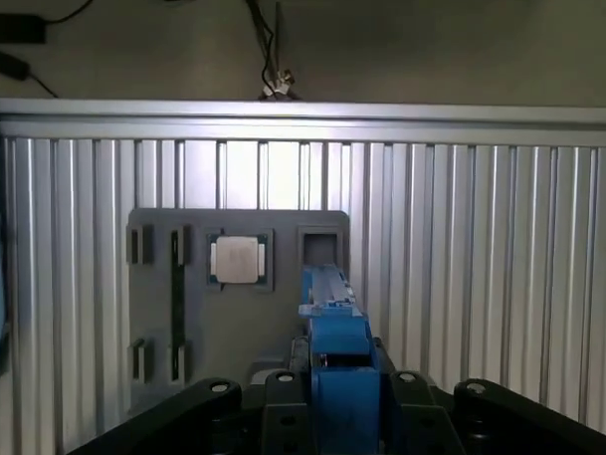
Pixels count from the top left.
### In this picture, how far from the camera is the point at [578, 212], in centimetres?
Close to 37.4 centimetres.

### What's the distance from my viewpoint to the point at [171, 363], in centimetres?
Around 35.0 centimetres.

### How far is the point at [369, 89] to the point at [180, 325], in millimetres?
~1001 millimetres

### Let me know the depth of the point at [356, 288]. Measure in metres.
Roughly 0.374 metres from the viewpoint.

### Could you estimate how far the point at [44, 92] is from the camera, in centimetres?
Its depth is about 119.2 centimetres.

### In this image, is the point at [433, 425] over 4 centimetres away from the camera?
Yep.

